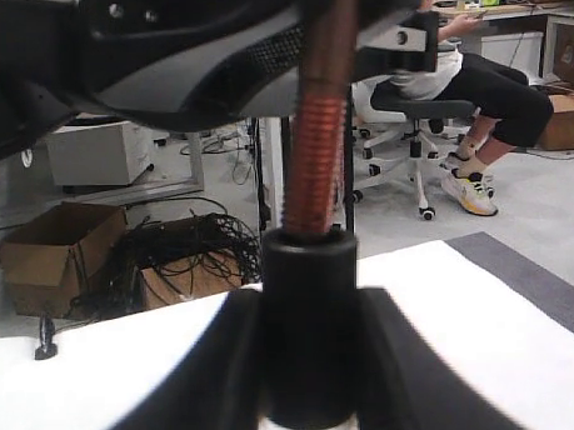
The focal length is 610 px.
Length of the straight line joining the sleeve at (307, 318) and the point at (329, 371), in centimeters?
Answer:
1.0 cm
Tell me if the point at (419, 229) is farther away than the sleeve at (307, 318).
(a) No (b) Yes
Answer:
(b)
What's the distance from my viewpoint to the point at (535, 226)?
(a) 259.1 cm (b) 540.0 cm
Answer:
(a)
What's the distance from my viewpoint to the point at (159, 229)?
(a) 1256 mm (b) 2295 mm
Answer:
(b)
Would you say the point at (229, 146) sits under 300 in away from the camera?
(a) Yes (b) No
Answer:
(a)
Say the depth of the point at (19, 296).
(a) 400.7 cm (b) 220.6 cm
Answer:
(b)
